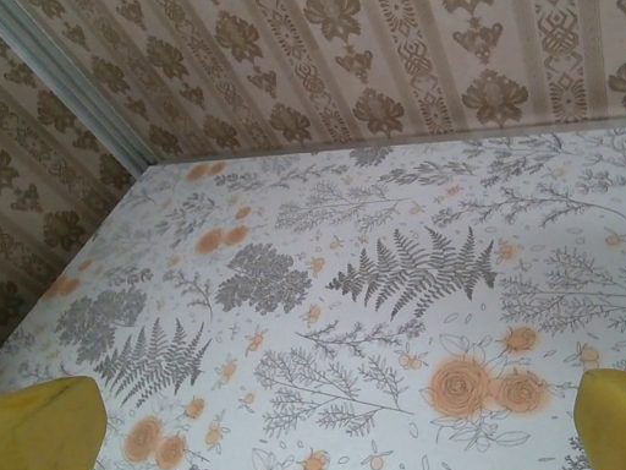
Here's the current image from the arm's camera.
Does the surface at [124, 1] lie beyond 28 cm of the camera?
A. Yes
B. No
A.
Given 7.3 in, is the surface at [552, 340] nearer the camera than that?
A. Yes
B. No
B.
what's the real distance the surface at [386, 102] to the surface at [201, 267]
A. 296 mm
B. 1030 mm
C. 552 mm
A.
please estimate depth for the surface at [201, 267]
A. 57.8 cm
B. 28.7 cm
A.
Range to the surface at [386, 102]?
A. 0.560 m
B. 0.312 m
A.
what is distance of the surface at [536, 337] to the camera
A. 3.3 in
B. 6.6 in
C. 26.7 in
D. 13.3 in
D.
